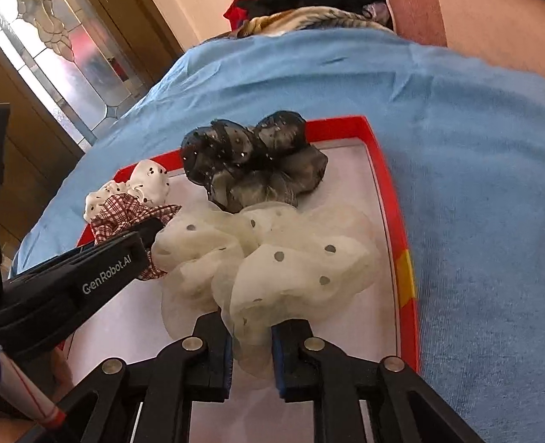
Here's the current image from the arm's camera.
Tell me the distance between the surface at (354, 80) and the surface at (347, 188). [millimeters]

approximately 174 millimeters

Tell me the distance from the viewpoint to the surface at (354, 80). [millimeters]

approximately 270 millimeters

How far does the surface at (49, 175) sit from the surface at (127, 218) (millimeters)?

approximately 771 millimeters

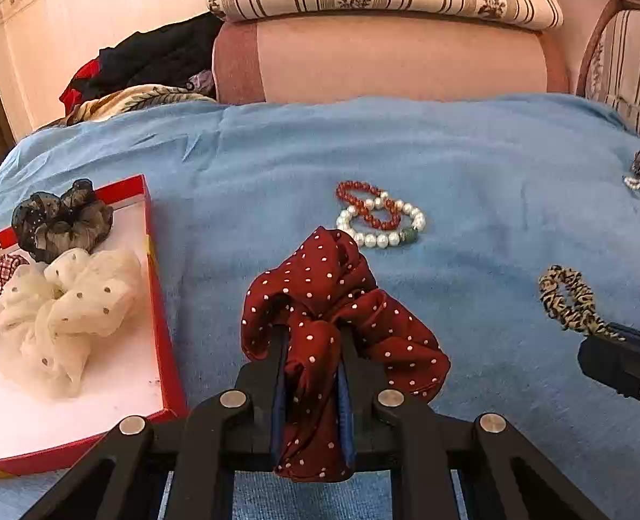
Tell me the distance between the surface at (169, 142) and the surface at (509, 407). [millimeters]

approximately 451 millimeters

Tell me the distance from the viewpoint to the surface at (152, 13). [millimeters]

approximately 633 millimeters

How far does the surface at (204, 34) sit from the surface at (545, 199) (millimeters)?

approximately 728 millimeters

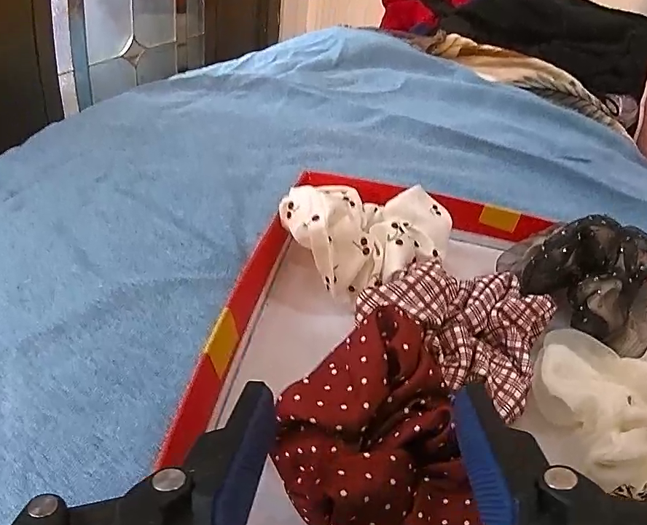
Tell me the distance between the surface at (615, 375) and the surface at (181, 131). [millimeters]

approximately 380 millimeters

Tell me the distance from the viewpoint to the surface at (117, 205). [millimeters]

approximately 283 millimeters

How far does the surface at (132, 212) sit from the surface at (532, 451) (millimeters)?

approximately 272 millimeters

